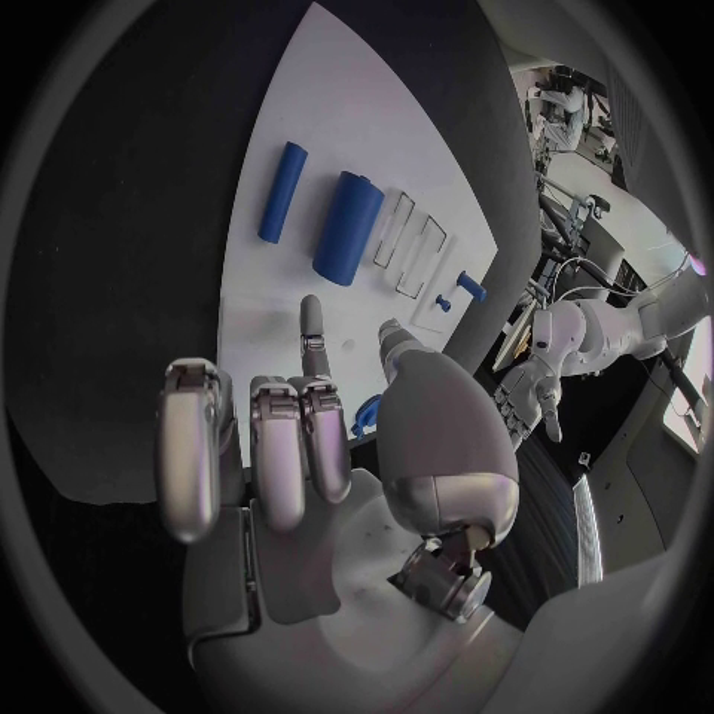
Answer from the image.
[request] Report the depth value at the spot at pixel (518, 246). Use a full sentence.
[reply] The camera depth at the spot at pixel (518, 246) is 349 mm.
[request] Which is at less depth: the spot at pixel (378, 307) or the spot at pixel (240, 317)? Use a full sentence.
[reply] Of the spot at pixel (378, 307) and the spot at pixel (240, 317), the shallower in depth is the spot at pixel (240, 317).
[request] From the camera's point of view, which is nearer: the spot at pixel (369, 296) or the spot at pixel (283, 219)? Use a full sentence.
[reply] Depth-wise, of the spot at pixel (369, 296) and the spot at pixel (283, 219), the nearer is the spot at pixel (283, 219).
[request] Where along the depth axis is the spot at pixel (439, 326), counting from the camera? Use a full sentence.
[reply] The estimated depth of the spot at pixel (439, 326) from the camera is 308 mm.
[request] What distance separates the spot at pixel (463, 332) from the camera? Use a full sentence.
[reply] Seen from the camera, the spot at pixel (463, 332) lies at a depth of 410 mm.
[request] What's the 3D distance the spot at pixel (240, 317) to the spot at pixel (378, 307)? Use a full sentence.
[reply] The real-world distance between the spot at pixel (240, 317) and the spot at pixel (378, 307) is approximately 140 mm.
